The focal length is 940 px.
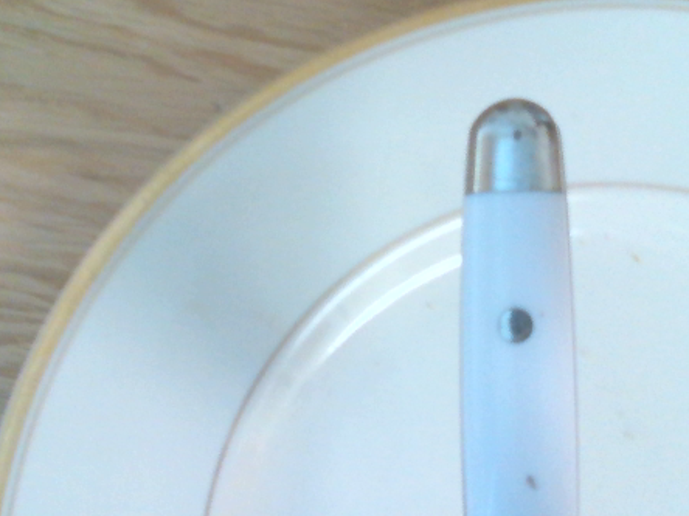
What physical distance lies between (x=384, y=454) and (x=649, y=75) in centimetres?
9.9

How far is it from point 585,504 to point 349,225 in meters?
0.079

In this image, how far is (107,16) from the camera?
0.732 ft

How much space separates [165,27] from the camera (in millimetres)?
223

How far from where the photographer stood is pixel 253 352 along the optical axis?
7.95 inches

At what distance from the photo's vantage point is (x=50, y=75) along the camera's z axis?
222 millimetres

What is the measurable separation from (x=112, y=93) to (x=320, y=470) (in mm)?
100

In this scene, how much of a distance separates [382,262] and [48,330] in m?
0.072

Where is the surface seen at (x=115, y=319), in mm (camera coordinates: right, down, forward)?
(-47, 13, 194)

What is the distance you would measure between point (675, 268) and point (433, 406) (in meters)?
0.061

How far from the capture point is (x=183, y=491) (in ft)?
0.646

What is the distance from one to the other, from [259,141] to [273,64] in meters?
0.033

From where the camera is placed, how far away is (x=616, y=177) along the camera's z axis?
20.8 centimetres

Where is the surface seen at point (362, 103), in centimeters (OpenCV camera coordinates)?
(0.4, -3.3, 19.9)

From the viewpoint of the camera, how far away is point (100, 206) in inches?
8.62

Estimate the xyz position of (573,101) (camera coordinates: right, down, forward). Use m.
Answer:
(0.049, -0.033, 0.202)

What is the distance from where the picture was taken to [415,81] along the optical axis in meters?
0.199

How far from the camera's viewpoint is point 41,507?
18.9 cm
